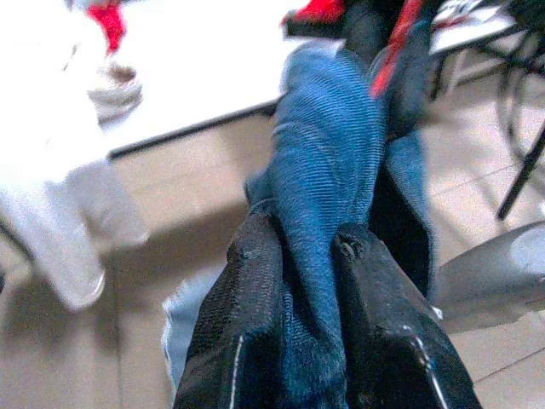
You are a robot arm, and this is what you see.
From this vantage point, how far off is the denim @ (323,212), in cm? 8.4 cm.
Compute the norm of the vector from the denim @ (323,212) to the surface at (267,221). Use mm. 15 mm.
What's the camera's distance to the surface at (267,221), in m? 0.089 m.
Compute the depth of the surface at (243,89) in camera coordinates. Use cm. 50.6 cm.
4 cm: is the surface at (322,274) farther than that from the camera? Yes.
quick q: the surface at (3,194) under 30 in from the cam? Yes.
